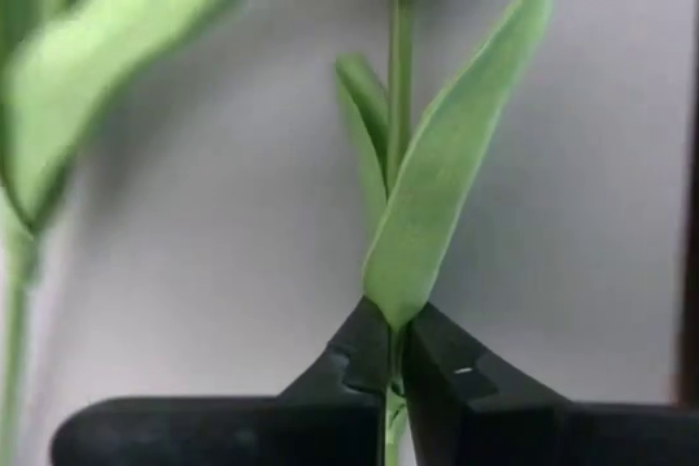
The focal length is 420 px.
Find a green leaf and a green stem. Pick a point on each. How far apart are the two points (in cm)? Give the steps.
Green leaf: at (361, 88), depth ≈ 8.5 cm
Green stem: at (401, 138), depth ≈ 8.7 cm
Offset across the image ≈ 1.3 cm
Depth offset = 8.7 − 8.5 = 0.2 cm
Total distance = √(offset across the image² + depth offset²) = √(1.3² + 0.2²) = 1.3 cm
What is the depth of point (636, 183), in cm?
8.5
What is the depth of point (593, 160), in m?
0.084
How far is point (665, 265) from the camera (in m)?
0.091
